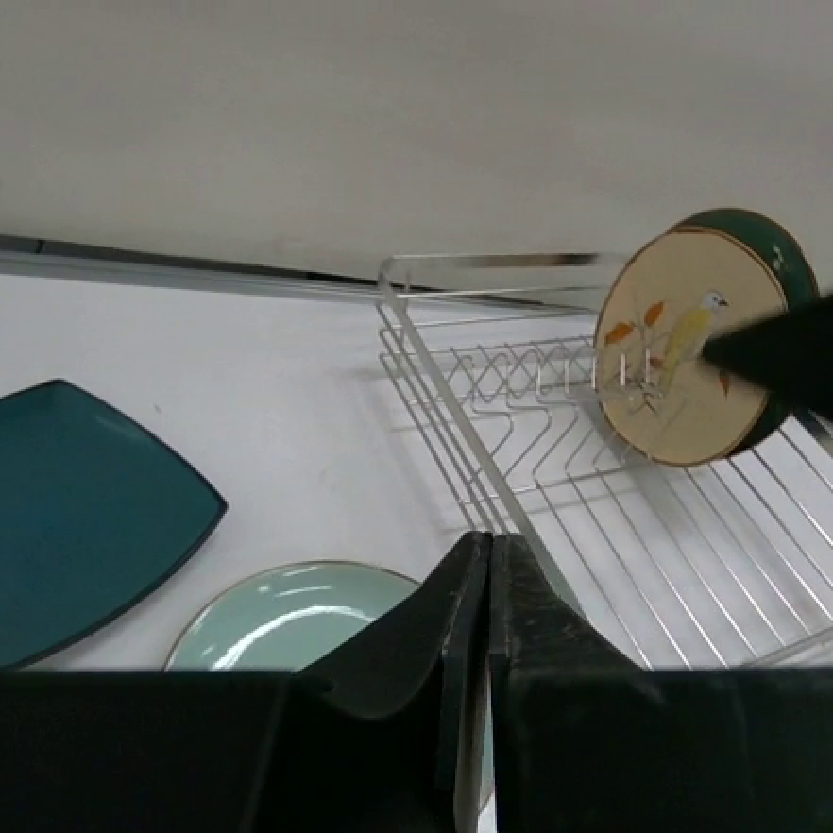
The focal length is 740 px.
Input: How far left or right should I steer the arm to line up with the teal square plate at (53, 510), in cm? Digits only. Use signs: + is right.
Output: -28.0
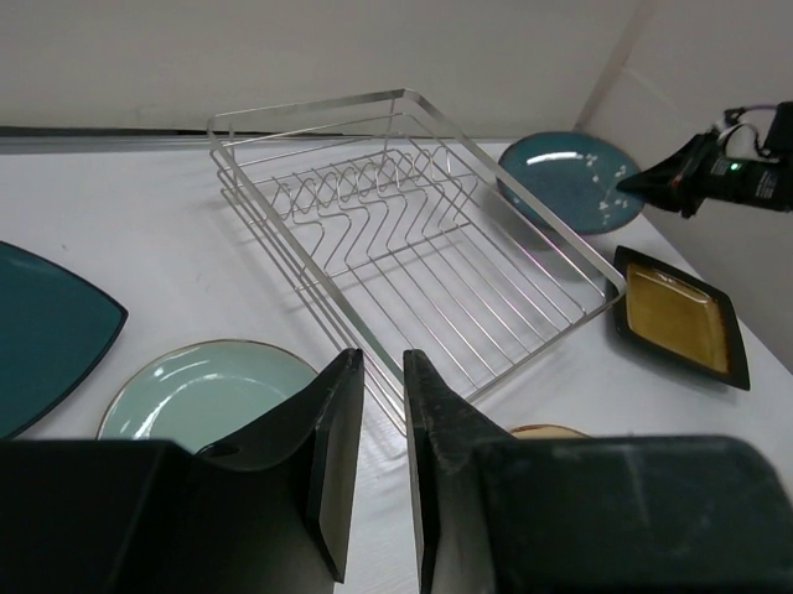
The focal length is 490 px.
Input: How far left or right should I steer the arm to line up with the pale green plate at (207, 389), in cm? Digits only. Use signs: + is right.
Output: -16.7
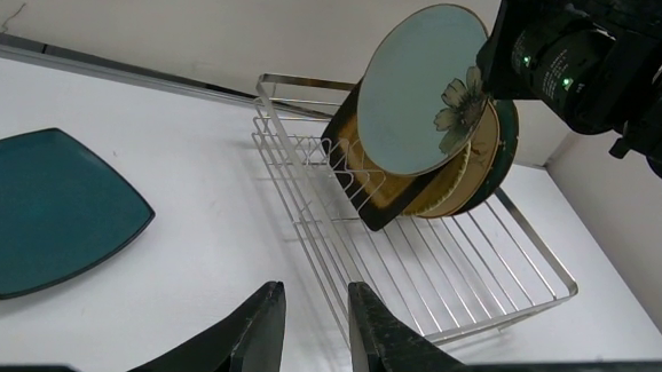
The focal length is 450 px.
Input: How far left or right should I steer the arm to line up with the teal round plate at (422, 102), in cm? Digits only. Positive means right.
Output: 11.1
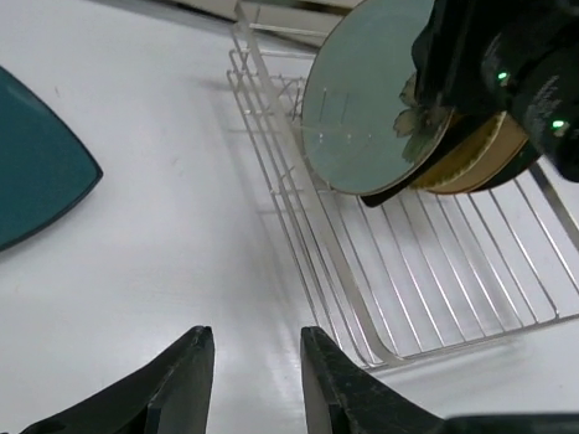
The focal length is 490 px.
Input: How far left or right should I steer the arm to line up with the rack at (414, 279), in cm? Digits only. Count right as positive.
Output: 16.3
